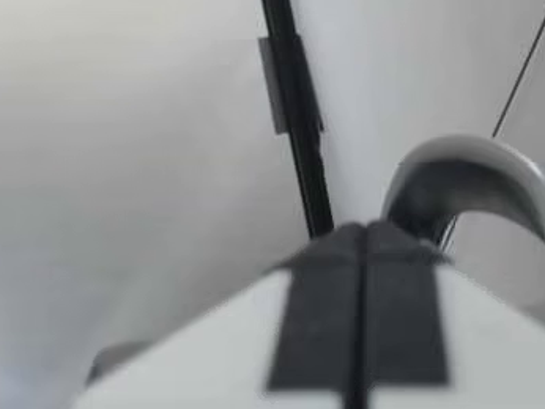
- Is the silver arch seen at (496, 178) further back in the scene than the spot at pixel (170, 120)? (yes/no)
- no
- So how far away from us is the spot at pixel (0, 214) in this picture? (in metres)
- 0.931 m
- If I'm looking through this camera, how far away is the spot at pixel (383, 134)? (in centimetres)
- 71.1 cm
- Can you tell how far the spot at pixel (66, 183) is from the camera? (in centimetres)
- 91.5 cm
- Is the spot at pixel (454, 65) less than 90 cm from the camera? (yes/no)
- yes
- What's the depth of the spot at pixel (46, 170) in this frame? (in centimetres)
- 91.4 cm
